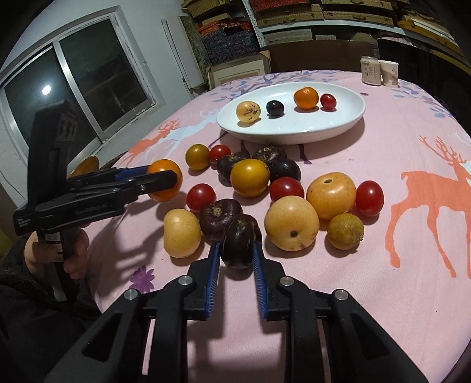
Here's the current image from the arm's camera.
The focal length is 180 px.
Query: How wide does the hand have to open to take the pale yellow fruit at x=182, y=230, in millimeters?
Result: 32
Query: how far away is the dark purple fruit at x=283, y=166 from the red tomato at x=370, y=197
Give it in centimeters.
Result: 8.7
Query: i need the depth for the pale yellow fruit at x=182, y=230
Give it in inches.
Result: 5.5
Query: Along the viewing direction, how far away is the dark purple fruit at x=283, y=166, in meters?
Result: 0.169
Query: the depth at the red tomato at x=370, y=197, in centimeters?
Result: 11.5
